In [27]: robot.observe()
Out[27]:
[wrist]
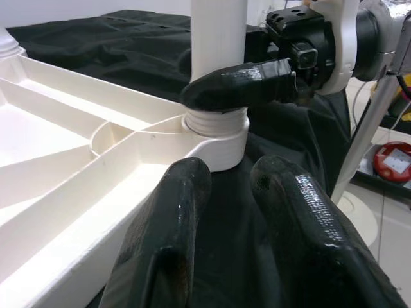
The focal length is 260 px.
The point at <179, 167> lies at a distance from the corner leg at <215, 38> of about 3.6 inches.
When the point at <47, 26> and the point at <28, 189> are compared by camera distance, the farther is the point at <47, 26>.
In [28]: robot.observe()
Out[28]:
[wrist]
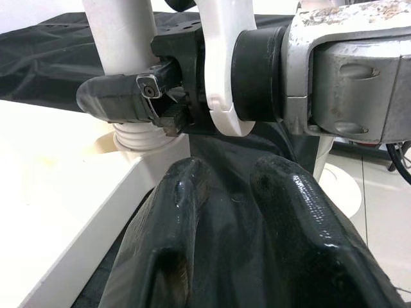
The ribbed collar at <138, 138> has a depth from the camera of 6.1 inches.
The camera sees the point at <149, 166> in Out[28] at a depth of 6.5 inches.
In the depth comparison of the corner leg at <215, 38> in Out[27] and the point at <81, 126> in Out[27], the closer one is the corner leg at <215, 38> in Out[27].
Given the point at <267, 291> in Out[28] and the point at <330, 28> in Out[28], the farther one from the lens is the point at <267, 291> in Out[28].
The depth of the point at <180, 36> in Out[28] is 4.2 inches.
